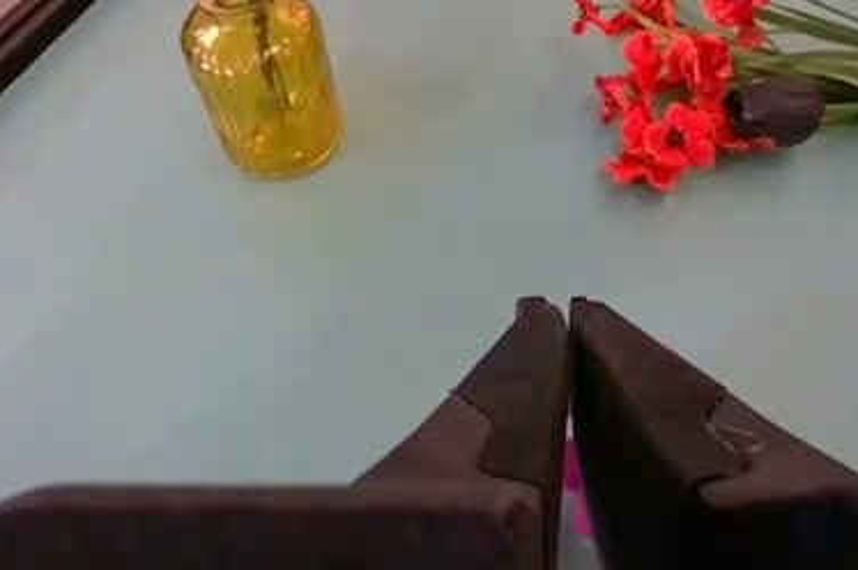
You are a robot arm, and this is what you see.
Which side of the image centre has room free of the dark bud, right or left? left
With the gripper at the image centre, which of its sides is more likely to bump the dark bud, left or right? right
